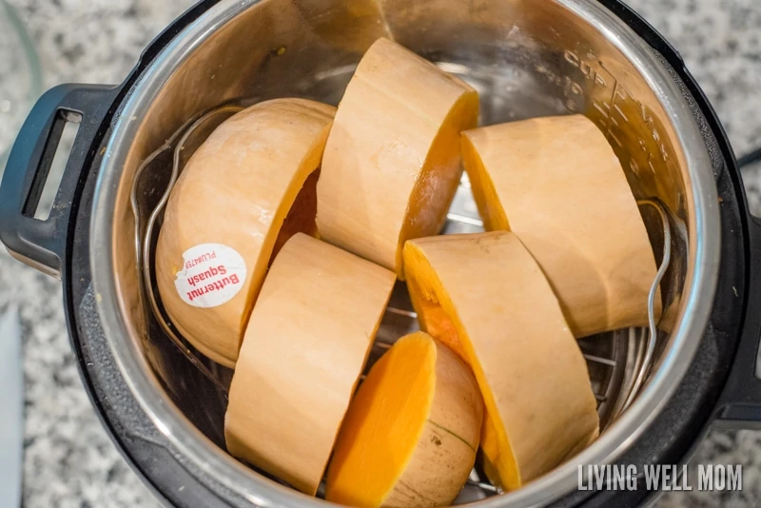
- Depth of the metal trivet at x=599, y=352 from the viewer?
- 41.6 centimetres
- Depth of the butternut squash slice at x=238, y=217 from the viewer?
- 36.3 centimetres
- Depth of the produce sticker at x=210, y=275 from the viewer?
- 36.6 centimetres
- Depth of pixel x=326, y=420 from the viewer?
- 35.1 centimetres
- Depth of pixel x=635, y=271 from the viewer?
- 37.3 centimetres
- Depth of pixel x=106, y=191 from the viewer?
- 35.5 centimetres
